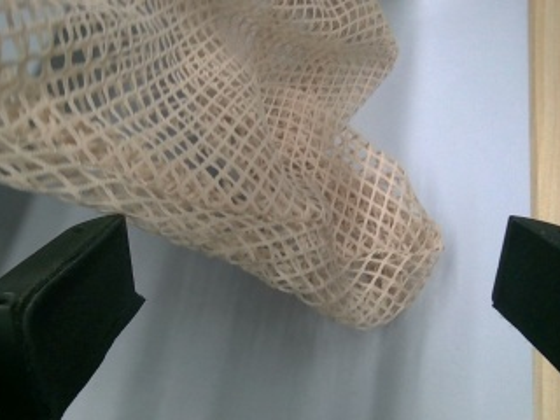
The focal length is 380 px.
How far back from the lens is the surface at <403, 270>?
14.5 centimetres

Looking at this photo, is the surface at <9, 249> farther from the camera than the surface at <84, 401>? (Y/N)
Y

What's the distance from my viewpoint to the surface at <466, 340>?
15.6 centimetres

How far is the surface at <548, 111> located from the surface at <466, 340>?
12.9 centimetres

